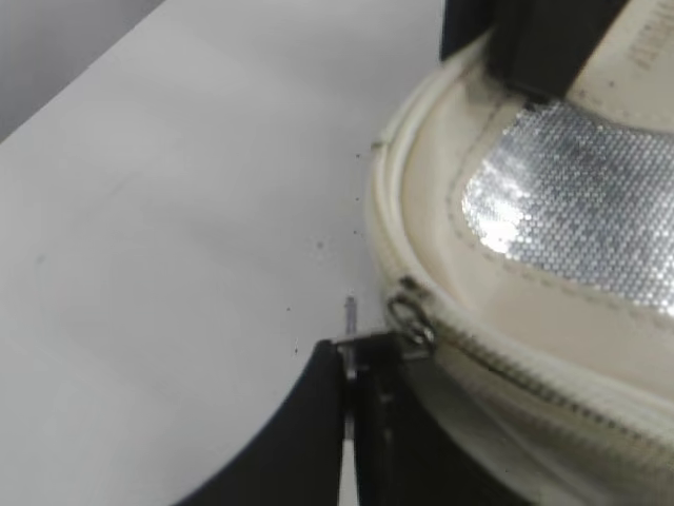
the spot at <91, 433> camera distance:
19.3 centimetres
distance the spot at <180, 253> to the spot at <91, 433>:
7.5 centimetres
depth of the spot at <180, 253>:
22.1 centimetres
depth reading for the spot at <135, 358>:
20.4 centimetres
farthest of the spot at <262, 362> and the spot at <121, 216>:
the spot at <121, 216>
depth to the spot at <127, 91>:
26.5 centimetres
